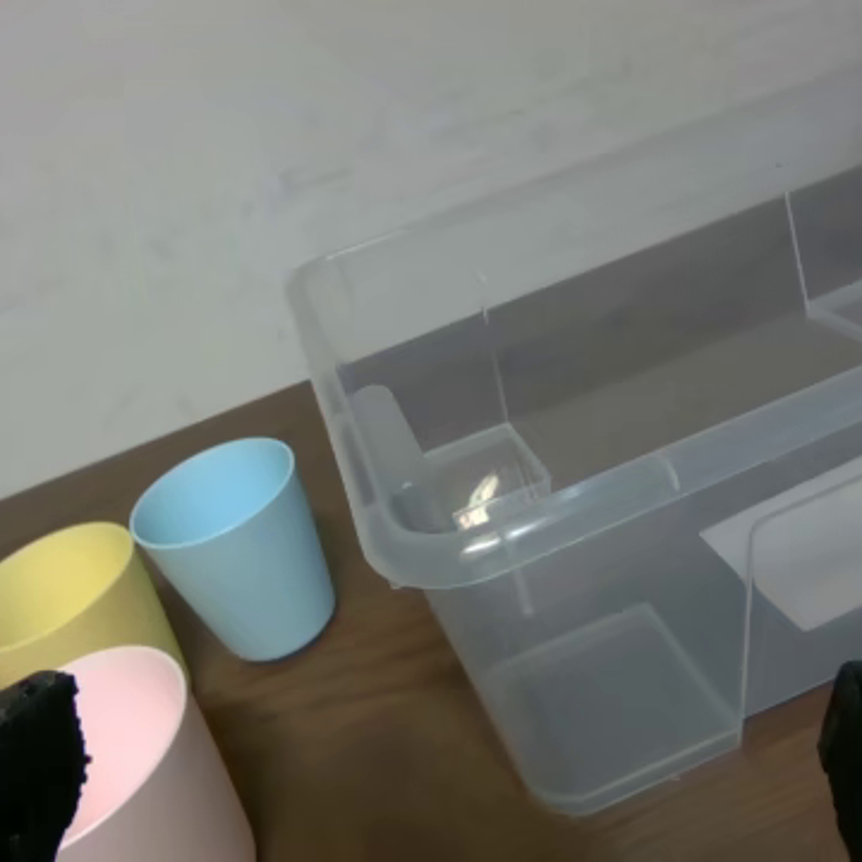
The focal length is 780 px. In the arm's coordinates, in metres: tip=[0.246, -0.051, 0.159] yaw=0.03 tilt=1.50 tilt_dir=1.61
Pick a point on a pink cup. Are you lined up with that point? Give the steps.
Pink cup: pixel (161, 812)
Spot straight below the gripper: below the image
Gap right in the image: about -0.107 m
Gap up in the image: about 0.069 m
Image right, in the arm's axes = (cos(yaw), sin(yaw)) = (cos(0.03), sin(0.03)) = (1.000, 0.030)
Image up, in the arm's axes = (-sin(yaw), cos(yaw)) = (-0.030, 1.000)
Move = gap right * image right + gap up * image up = -0.107 * (1.000, 0.030) + 0.069 * (-0.030, 1.000) = (-0.109, 0.066) m
Target = tip + move = (0.246, -0.051) + (-0.109, 0.066) = (0.137, 0.015) m
Length of the move = sqrt((-0.109)^2 + 0.066^2) = 0.127 m
Lined up (within 0.02 m)? 0.127 >= 0.02, so no
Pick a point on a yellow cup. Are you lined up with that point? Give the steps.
Yellow cup: pixel (73, 566)
Spot straight below the gripper: below the image
Gap right in the image: about -0.194 m
Gap up in the image: about 0.204 m
Image right, in the arm's axes = (cos(yaw), sin(yaw)) = (cos(0.03), sin(0.03)) = (1.000, 0.030)
Image up, in the arm's axes = (-sin(yaw), cos(yaw)) = (-0.030, 1.000)
Move = gap right * image right + gap up * image up = -0.194 * (1.000, 0.030) + 0.204 * (-0.030, 1.000) = (-0.200, 0.198) m
Target = tip + move = (0.246, -0.051) + (-0.200, 0.198) = (0.046, 0.147) m
Length of the move = sqrt((-0.200)^2 + 0.198^2) = 0.281 m
Lined up (within 0.02 m)? 0.281 >= 0.02, so no
